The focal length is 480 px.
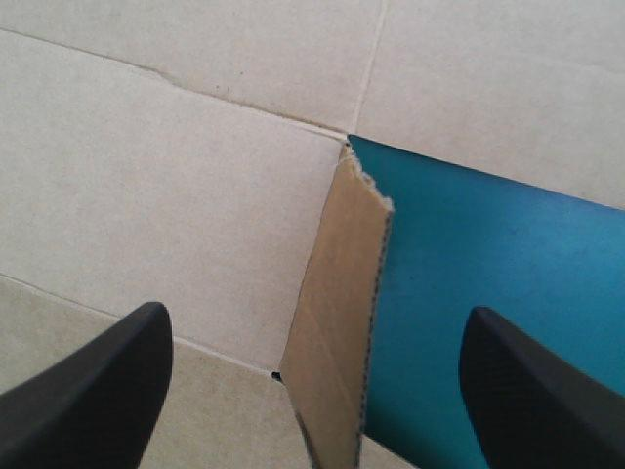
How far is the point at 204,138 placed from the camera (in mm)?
200

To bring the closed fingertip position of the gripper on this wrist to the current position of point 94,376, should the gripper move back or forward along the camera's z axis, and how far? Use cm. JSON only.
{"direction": "back", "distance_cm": 3.8}

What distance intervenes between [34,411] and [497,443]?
87 millimetres

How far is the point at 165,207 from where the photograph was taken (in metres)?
0.212

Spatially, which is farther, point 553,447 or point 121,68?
point 121,68

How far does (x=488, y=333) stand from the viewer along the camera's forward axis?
0.345ft

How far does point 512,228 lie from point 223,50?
13.0cm

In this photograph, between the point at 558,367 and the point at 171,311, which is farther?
the point at 171,311

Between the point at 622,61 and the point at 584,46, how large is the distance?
13mm

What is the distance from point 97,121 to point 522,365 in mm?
189

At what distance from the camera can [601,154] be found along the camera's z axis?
6.71 inches

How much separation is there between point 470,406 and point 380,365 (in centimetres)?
9.5

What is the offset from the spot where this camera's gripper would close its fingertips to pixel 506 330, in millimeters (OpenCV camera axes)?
(41, -6, -17)

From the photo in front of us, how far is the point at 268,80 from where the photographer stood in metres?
0.189

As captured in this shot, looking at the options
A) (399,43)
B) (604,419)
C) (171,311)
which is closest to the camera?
(604,419)

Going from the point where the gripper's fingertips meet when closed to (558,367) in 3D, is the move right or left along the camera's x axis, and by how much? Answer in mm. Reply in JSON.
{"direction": "right", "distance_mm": 45}

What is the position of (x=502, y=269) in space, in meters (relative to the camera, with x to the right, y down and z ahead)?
(0.074, 0.022, 0.187)

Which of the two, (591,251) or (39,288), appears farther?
(39,288)

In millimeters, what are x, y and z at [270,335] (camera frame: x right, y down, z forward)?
(-18, 55, 216)

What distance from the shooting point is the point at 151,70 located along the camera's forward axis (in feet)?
0.649

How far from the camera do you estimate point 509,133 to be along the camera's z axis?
0.175m

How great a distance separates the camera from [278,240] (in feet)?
0.670

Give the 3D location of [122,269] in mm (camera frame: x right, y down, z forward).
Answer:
(-87, 27, 223)

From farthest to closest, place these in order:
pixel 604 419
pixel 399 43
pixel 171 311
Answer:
pixel 171 311 → pixel 399 43 → pixel 604 419

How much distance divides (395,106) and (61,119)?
0.144 m

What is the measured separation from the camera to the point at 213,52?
0.191 m

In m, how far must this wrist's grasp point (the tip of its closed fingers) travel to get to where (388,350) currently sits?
0.093
